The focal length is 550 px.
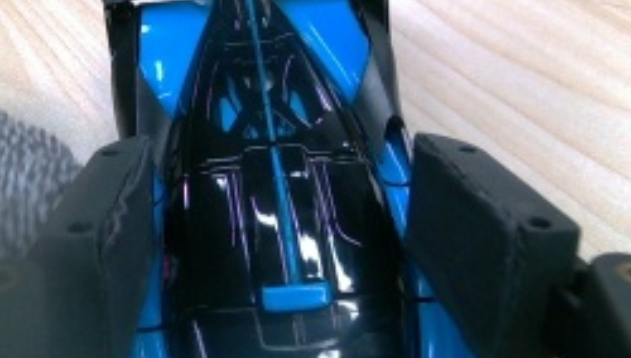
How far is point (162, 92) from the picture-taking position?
10.2 cm

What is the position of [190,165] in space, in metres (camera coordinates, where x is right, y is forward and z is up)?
(-0.021, 0.091, 0.002)

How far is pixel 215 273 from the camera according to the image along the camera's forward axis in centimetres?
8.3

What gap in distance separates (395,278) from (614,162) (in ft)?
0.308

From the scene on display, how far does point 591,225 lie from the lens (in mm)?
145

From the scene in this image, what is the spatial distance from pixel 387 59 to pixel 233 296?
0.057 meters

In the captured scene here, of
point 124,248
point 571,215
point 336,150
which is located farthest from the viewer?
point 571,215

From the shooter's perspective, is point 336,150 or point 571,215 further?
point 571,215

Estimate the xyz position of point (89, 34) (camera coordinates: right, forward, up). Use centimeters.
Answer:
(-6.9, 15.7, 4.4)

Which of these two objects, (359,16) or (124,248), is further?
(359,16)

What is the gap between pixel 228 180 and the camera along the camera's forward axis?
0.289 ft

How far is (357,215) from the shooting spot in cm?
9.0

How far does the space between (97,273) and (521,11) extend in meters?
0.158

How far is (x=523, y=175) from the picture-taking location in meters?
0.149

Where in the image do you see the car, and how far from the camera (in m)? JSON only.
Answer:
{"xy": [268, 223], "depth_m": 0.086}

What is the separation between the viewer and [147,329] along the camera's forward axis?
0.083 metres

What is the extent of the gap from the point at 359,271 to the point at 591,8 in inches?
5.52

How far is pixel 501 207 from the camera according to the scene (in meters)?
0.074
